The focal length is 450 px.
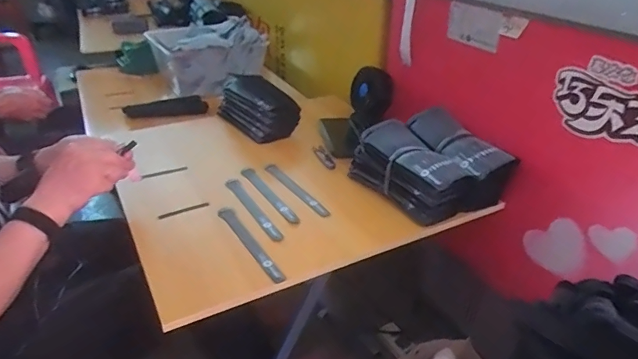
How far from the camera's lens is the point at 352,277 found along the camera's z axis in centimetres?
131.3

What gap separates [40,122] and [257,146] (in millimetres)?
1204

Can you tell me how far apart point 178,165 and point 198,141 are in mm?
110

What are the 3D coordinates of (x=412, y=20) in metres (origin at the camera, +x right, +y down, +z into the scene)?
(0.210, -0.357, 1.017)

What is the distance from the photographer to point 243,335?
118.6 centimetres

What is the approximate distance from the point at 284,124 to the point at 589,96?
601 mm

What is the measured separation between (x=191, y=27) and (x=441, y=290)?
134.0 centimetres

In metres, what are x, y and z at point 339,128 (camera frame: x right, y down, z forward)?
(0.051, -0.131, 1.154)

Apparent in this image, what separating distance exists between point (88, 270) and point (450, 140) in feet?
2.347

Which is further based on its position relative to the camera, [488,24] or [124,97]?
[124,97]

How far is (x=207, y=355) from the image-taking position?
1.166 m

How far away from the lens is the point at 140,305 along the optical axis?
80.5 cm

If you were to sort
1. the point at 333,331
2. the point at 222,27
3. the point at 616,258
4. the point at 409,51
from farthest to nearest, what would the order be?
the point at 222,27
the point at 333,331
the point at 409,51
the point at 616,258

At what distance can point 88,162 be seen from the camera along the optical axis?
72.5 centimetres

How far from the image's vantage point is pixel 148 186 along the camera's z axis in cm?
91.9

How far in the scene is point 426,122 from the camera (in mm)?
892

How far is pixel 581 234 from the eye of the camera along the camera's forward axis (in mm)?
717

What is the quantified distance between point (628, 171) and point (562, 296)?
26.7 centimetres

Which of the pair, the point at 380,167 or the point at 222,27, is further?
the point at 222,27

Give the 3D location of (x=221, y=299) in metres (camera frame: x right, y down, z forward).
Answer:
(-0.133, 0.164, 0.621)

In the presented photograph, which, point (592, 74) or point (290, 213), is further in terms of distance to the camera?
point (290, 213)

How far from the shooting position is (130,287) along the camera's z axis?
2.583 ft

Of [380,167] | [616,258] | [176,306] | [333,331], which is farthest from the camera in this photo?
[333,331]
